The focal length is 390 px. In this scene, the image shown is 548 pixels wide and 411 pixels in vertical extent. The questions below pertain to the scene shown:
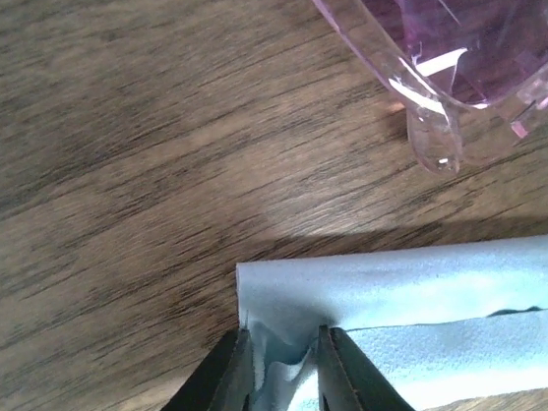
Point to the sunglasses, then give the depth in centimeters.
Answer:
(457, 29), 8.4 centimeters

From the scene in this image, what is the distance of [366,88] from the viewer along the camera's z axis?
86mm

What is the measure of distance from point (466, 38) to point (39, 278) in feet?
0.352

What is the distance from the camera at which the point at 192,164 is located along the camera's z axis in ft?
0.272

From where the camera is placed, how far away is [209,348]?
0.095 metres

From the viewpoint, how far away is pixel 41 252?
81 millimetres

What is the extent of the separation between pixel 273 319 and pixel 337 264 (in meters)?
0.021

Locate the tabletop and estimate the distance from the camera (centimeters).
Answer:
(112, 119), 7.8 centimeters

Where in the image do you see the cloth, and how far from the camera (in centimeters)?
(437, 307), 9.9 centimeters

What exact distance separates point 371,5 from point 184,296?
7.7cm

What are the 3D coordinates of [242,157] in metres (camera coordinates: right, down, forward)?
(-0.007, -0.010, 0.085)

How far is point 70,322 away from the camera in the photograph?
0.086 metres

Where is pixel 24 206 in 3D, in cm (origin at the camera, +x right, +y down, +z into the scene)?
(-5.1, 0.0, 7.8)

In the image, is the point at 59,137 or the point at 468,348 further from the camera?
the point at 468,348

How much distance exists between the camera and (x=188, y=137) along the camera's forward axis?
81 mm

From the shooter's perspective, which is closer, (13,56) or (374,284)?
(13,56)

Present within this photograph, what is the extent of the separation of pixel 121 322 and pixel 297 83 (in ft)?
0.220

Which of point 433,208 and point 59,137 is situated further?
point 433,208

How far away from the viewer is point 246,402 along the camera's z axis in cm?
8.8

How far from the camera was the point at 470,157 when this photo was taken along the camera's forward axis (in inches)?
3.05
